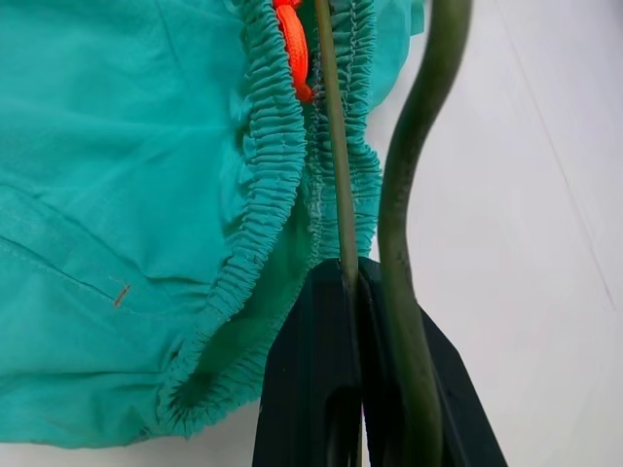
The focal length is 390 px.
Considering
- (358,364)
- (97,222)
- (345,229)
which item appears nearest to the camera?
(358,364)

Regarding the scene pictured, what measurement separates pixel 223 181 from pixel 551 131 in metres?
0.32

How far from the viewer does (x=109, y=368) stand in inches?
4.15

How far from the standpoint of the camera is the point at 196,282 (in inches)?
4.59

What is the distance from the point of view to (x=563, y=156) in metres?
0.33

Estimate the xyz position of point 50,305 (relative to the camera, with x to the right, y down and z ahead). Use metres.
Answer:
(-0.073, 0.020, 0.108)

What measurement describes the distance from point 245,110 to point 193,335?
2.82 inches

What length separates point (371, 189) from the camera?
0.374 ft

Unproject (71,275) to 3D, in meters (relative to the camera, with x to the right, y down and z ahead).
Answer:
(-0.070, 0.013, 0.113)

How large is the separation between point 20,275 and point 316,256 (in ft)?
0.29

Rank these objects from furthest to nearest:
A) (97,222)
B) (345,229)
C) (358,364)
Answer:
(97,222) → (345,229) → (358,364)

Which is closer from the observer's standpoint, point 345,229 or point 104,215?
point 345,229

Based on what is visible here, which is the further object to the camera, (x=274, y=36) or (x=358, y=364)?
(x=274, y=36)

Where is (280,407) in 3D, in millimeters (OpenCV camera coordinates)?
(-4, 27, 59)

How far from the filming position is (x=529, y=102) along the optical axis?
0.32 metres

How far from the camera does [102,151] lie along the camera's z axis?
0.13 meters

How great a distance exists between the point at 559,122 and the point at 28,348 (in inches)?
15.94

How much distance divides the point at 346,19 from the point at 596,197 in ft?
1.15

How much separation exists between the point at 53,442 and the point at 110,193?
0.07 m

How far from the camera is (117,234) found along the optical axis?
11.9 cm

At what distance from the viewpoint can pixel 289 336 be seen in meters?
0.07

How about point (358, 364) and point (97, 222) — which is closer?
point (358, 364)

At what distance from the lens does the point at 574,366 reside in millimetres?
294
